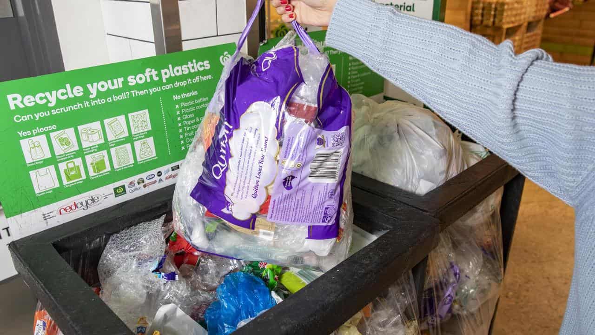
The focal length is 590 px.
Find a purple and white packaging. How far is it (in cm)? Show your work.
Pixel: (271, 161)
Opposite edges: (257, 258), (295, 25)
Apparent size = sqrt((295 - 257)^2 + (258 - 25)^2) = 236 px
Physical size ≈ 43.0 cm
Depth = focal length * physical size / apparent size = 590 * 43.0 / 236 = 107.5 cm
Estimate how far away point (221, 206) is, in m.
1.07
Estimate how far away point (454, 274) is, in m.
1.42
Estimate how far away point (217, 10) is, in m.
1.38
